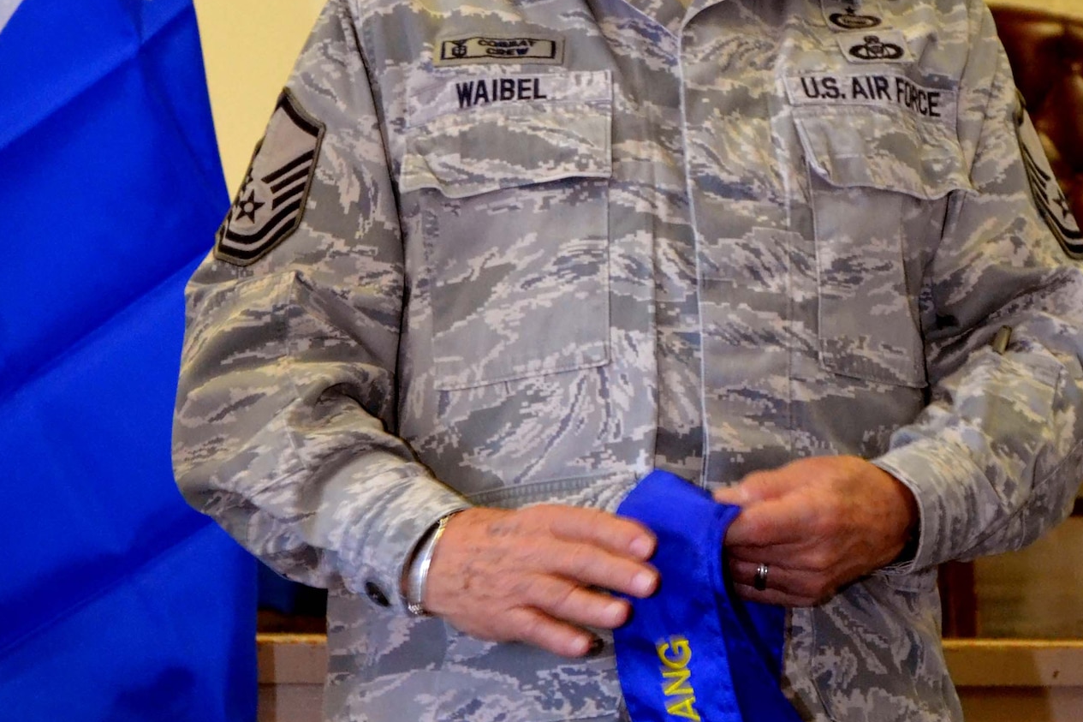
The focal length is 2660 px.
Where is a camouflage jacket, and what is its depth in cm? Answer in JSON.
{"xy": [633, 313], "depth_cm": 159.5}
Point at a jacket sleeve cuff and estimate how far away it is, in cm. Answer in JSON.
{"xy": [382, 520], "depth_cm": 149.3}
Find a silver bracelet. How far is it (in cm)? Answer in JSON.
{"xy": [423, 566], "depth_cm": 148.2}
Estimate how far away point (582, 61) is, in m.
1.680
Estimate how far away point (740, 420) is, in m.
1.587
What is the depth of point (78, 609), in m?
1.868
